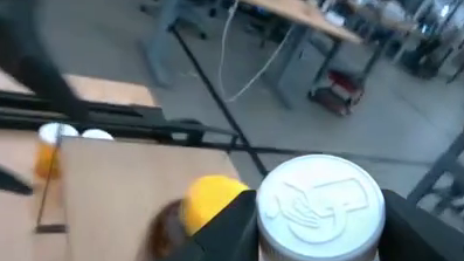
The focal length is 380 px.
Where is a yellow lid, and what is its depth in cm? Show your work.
Location: (214, 190)
Endpoints: (181, 219), (229, 178)
Span in pixels = sqrt((229 - 181)**2 + (219 - 178)**2) = 63 px
Physical span ~ 3.7 cm
Depth = focal length * physical span / span in pixels = 380 * 3.7 / 63 = 22.3 cm
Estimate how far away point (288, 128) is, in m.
2.949
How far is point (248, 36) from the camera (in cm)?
429.0
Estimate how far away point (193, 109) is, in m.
2.554
